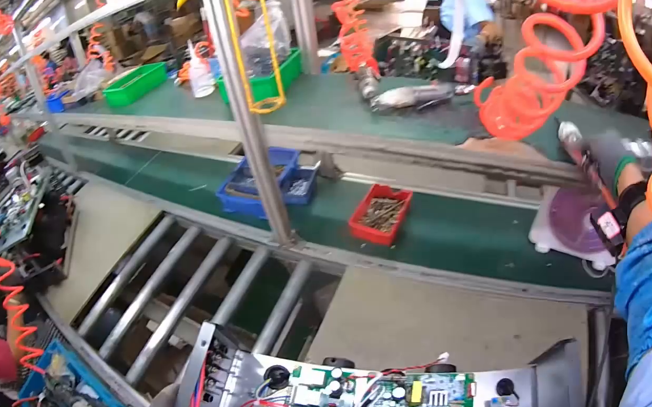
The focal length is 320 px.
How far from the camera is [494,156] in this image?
0.551 m

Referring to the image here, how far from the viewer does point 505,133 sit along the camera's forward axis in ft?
1.381

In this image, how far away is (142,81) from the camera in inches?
41.41

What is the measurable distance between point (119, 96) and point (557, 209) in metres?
1.578

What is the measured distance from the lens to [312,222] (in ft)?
3.538

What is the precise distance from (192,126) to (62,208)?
2.667ft

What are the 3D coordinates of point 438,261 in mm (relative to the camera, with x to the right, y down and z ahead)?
(534, 284, 1463)

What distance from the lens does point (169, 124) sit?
94.1cm

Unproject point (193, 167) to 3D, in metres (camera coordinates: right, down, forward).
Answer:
(-0.693, -0.179, 1.589)

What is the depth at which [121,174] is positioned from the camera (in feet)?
4.749

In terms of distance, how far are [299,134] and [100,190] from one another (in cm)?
120.8

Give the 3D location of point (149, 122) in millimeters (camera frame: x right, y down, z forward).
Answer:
(-605, -262, 962)

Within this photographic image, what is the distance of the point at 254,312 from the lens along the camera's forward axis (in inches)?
50.70

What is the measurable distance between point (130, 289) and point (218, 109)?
29.05 inches

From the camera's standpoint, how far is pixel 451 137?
58.7 cm

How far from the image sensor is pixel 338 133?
0.670 metres
